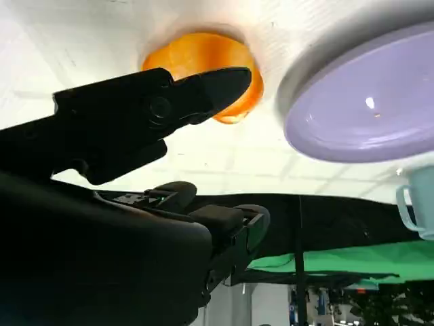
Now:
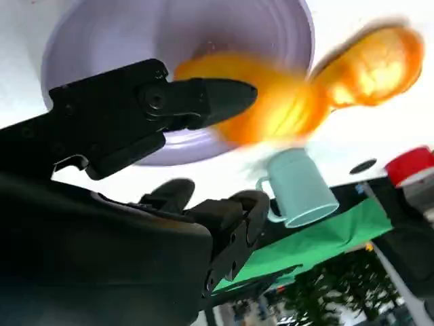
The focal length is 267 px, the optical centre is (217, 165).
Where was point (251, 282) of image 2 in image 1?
[336, 275]
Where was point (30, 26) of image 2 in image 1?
[299, 58]
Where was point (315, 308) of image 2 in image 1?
[388, 323]
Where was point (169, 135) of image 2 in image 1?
[342, 137]
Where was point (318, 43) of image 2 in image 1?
out of view
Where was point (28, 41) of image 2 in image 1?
[290, 67]
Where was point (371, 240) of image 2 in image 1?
out of view
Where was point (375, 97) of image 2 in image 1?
out of view
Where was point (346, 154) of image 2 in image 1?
out of view
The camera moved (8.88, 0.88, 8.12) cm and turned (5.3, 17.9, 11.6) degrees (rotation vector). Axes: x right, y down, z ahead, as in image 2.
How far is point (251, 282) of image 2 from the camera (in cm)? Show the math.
In image 1: (336, 275)
Lens distortion: small
With the camera's turn undone = (336, 275) rotated by (-5.3, -17.9, -11.6) degrees = (269, 276)
Parallax in x = 269 - 251 = 18 px
Pixels from centre = 269 - 217 = 52 px
Depth = (focal length * move right - pixels from centre * move ahead) / parallax = (267 * 8.88 - 52 * 8.12) / 18 = (2370.96 - 422.24) / 18 = 1948.72 / 18 = 108.3 cm
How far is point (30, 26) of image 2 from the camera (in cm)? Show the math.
In image 1: (299, 58)
Lens distortion: small
With the camera's turn undone = (299, 58) rotated by (-5.3, -17.9, -11.6) degrees = (193, 84)
Parallax in x = 193 - 30 = 163 px
Pixels from centre = 193 - 217 = -24 px
Depth = (focal length * move right - pixels from centre * move ahead) / parallax = (267 * 8.88 - (-24) * 8.12) / 163 = (2370.96 - (-194.88)) / 163 = 2565.84 / 163 = 15.7 cm
